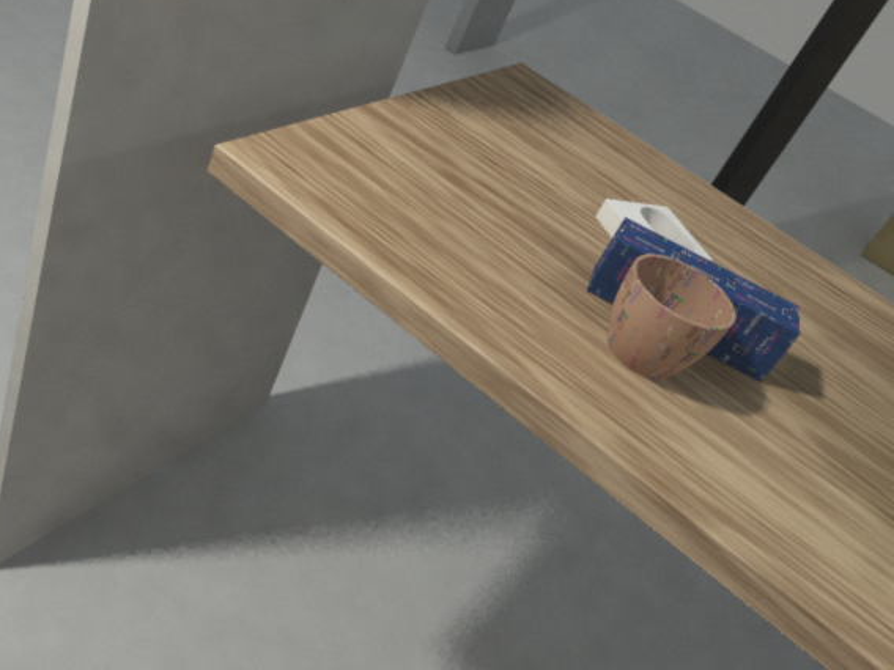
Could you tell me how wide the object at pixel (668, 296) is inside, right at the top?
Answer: about 8.2 cm
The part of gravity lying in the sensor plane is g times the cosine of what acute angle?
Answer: about 35°
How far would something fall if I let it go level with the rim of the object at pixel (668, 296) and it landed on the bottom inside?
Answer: about 6.7 cm
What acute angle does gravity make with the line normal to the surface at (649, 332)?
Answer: about 83°
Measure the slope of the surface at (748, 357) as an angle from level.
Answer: about 90°
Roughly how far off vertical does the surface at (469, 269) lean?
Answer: about 90°
